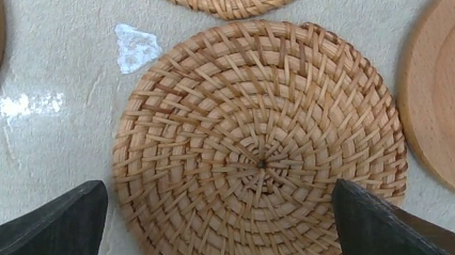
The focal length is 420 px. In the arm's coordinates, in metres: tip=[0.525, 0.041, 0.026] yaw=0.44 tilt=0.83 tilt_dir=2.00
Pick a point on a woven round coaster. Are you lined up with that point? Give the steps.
Woven round coaster: pixel (260, 160)
Going straight down, the gripper lands at: (219, 189)
Gap right in the picture ≈ 0.015 m
Gap up in the picture ≈ 0.010 m
Picture right, in the arm's axes = (cos(yaw), sin(yaw)) = (cos(0.44), sin(0.44)) = (0.905, 0.426)
Picture up, in the arm's axes = (-sin(yaw), cos(yaw)) = (-0.426, 0.905)
Move = gap right · picture right + gap up · picture up = 0.015 · (0.905, 0.426) + 0.010 · (-0.426, 0.905) = (0.009, 0.015) m
New position = tip + move = (0.525, 0.041) + (0.009, 0.015) = (0.534, 0.056) m
Length of the move = √(0.009² + 0.015²) = 0.017 m
Lined up (within 0.02 m)? 0.017 < 0.02, so yes
